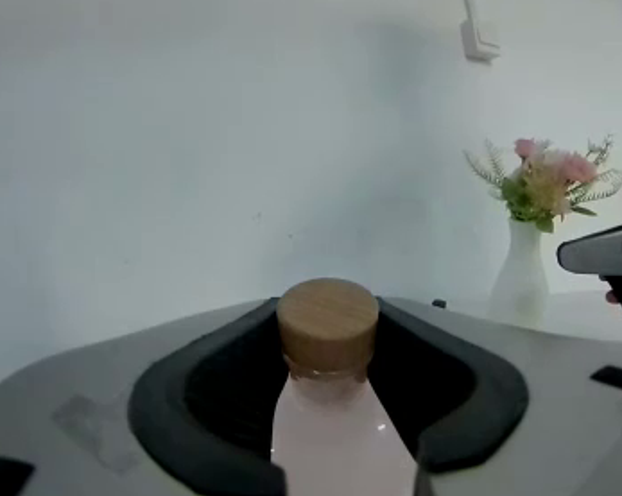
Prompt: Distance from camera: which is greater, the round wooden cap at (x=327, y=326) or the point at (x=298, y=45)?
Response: the point at (x=298, y=45)

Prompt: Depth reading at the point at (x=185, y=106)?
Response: about 382 millimetres

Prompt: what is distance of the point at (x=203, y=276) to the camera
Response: about 465 millimetres

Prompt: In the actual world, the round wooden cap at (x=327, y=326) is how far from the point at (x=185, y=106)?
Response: about 443 millimetres

